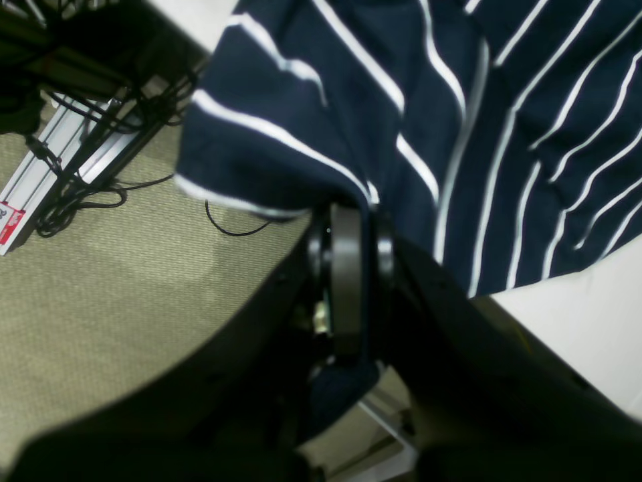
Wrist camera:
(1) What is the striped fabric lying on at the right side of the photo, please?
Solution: The striped fabric is lying on a white surface.
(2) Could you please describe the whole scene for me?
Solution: A dark gripper, blurry in the foreground, is at a piece of navy fabric with white stripes, which lies partly over a white surface. Below is a beige-grey carpeted floor. On the left there are black cables and a silver metal object with a red and white label.
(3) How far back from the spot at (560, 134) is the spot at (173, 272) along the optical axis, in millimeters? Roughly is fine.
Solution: 737
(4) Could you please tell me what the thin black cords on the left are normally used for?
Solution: Carrying power or data
